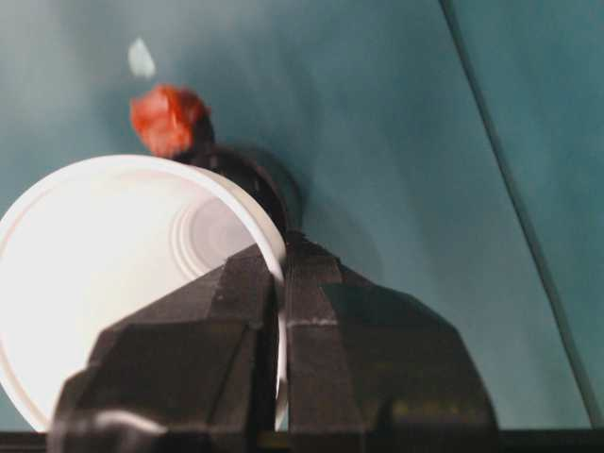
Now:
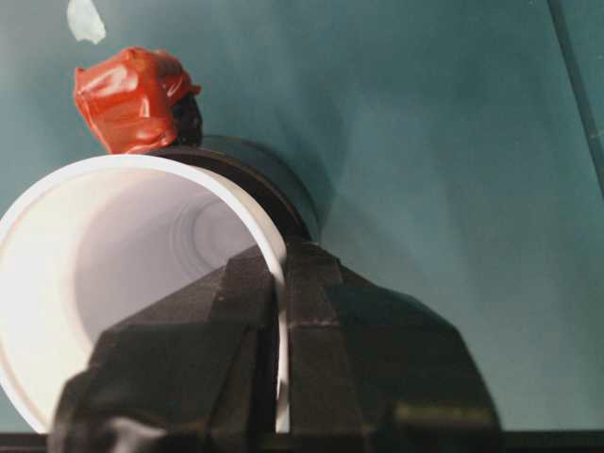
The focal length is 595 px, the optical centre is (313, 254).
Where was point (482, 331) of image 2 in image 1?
[425, 280]
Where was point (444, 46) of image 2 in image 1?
[387, 78]
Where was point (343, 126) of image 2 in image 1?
[321, 134]
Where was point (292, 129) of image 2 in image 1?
[285, 137]
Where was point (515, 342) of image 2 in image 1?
[449, 287]
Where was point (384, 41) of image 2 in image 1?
[347, 76]
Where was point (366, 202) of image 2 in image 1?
[338, 186]
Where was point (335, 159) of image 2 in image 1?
[315, 157]
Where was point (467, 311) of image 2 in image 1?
[413, 265]
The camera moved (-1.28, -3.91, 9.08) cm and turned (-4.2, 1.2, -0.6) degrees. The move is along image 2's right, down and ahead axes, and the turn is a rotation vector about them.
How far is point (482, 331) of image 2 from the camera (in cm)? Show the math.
In image 1: (425, 280)
Lens distortion: small
Without the rotation = (425, 280) rotated by (4.2, -1.2, 0.6) degrees = (412, 237)
Shift in y = 237 − 331 = -94 px
Pixels from centre = 237 − 254 = -17 px
Depth = (focal length × move down − pixels from centre × move ahead) / shift = (595 × (-3.91) − (-17) × 9.08) / (-94) = (-2326.45 − (-154.36)) / (-94) = -2172.09 / (-94) = 23.1 cm
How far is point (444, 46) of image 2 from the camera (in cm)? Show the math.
In image 1: (387, 78)
Lens distortion: small
Without the rotation = (387, 78) rotated by (4.2, -1.2, 0.6) degrees = (378, 31)
Shift in x = 378 − 444 = -66 px
Pixels from centre = 378 − 313 = 65 px
Depth = (focal length × move right − pixels from centre × move ahead) / shift = (595 × (-1.28) − 65 × 9.08) / (-66) = (-761.6 − 590.2) / (-66) = -1351.8 / (-66) = 20.5 cm
